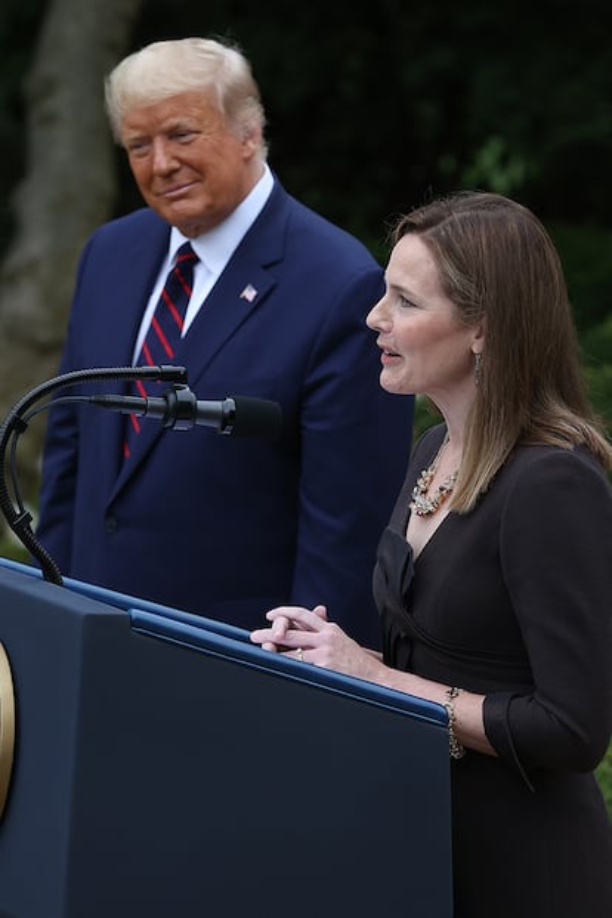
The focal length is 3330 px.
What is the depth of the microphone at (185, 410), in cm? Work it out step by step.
Edge pixels: (95, 395), (280, 423)
Actual size parallel to the image plane ≈ 23.8 cm
Size in pixels = √((280 - 95)² + (423 - 395)²) = 187 px
Distance from the camera = focal length · actual size / size in pixels = 3330 · 23.8 / 187 = 423.8 cm
